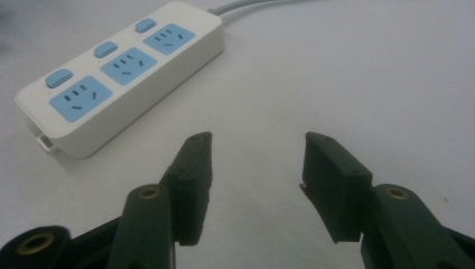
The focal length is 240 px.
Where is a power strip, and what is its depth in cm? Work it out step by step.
Pixel: (120, 70)
Edge pixels: (39, 131), (221, 25)
Size in the image = √((221 − 39)² + (131 − 25)²) = 211 px
Real size ≈ 15.9 cm
Depth = focal length × real size ÷ size in the image = 240 × 15.9 ÷ 211 = 18.1 cm
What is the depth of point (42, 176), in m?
0.170
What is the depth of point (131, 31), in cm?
21.3
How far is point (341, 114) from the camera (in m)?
0.187
